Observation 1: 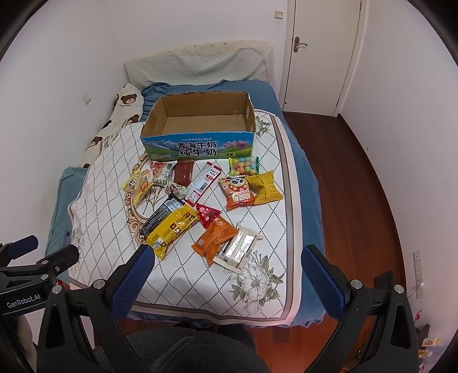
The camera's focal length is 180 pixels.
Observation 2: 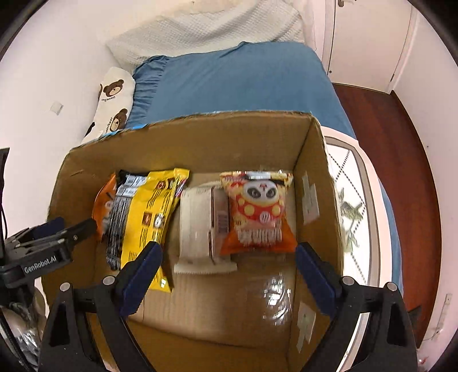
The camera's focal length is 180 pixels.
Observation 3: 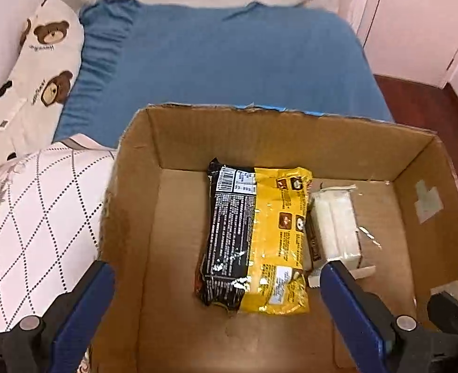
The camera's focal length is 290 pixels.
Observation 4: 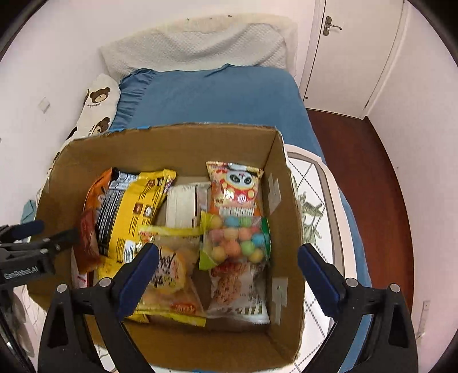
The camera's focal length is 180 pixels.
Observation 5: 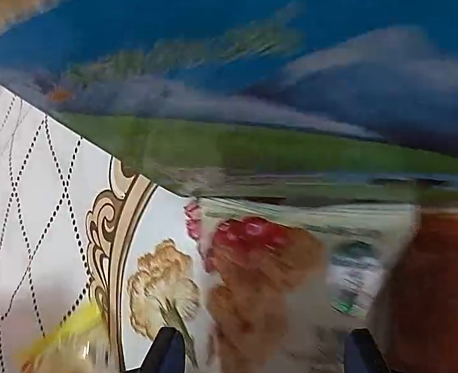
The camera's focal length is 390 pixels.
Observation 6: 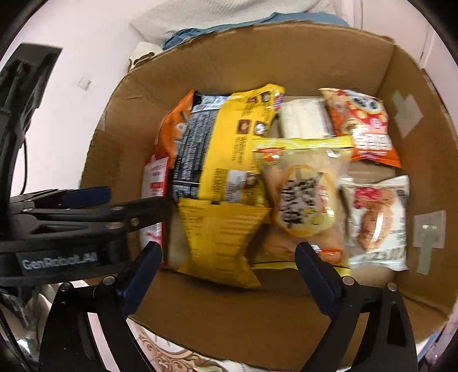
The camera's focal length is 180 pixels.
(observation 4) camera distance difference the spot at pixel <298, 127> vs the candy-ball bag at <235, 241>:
55.7 cm.
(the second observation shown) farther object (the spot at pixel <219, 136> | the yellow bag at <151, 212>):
The yellow bag at <151, 212>.
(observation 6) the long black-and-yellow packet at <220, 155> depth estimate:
16.2 cm.
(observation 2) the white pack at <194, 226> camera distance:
19.0 cm.
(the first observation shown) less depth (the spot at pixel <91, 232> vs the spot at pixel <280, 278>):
The spot at pixel <280, 278>.
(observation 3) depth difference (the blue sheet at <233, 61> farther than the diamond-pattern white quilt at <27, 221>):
65.4 cm.
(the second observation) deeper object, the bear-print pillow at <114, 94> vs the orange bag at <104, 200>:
The bear-print pillow.
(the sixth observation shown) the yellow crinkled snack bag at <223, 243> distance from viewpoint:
13.7 cm.
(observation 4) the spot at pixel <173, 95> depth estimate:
91.5 cm.
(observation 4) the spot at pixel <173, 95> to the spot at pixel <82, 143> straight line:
88.9 cm.
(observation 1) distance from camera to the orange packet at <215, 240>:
37.9 cm.
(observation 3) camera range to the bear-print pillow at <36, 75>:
83.3 cm.
